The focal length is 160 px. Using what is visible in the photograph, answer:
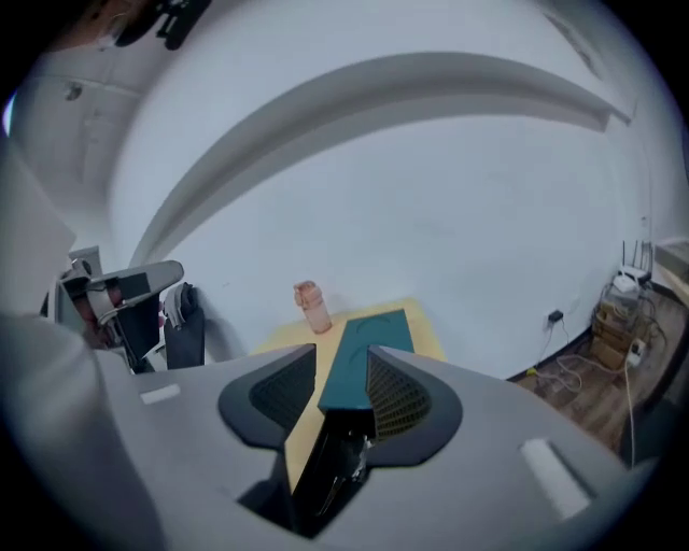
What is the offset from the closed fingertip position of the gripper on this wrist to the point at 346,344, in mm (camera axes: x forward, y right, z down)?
(227, 7, 105)

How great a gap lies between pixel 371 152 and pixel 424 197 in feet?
0.77

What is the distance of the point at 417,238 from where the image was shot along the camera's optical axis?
0.53m

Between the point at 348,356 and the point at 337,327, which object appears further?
the point at 337,327

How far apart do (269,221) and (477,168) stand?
80.6cm

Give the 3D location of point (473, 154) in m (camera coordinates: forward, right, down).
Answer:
(0.411, 0.448, -0.416)

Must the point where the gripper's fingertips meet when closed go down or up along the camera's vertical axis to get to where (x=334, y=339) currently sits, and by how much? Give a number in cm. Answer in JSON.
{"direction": "down", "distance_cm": 15.6}

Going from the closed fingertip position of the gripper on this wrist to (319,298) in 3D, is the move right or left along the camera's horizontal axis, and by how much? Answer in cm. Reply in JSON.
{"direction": "left", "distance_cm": 8.0}

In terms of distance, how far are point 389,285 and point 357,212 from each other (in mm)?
286

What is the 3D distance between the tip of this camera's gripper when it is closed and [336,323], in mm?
483

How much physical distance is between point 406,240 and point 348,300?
31.3 cm

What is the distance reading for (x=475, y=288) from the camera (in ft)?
1.75

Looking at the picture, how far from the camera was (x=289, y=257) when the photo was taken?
0.63 m

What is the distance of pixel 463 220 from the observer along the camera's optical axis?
48.3 centimetres

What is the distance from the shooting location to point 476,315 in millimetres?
556

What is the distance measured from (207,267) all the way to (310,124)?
33.46 inches

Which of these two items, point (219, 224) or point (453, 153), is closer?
point (453, 153)

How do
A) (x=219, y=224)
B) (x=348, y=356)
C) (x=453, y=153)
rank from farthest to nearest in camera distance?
(x=219, y=224) > (x=453, y=153) > (x=348, y=356)

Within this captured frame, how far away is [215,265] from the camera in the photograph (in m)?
0.71

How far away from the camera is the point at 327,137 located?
0.48m

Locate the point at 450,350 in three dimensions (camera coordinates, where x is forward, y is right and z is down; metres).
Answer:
(0.610, 0.463, 0.348)

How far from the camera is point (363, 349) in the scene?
30.3 centimetres

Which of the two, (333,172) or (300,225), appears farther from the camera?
(300,225)

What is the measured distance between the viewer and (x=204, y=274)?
744mm

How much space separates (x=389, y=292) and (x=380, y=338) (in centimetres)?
29.8

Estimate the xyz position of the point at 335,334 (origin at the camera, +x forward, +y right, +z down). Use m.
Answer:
(0.507, -0.035, 0.202)

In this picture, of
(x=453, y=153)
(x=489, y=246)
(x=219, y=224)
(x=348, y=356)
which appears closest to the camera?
(x=348, y=356)
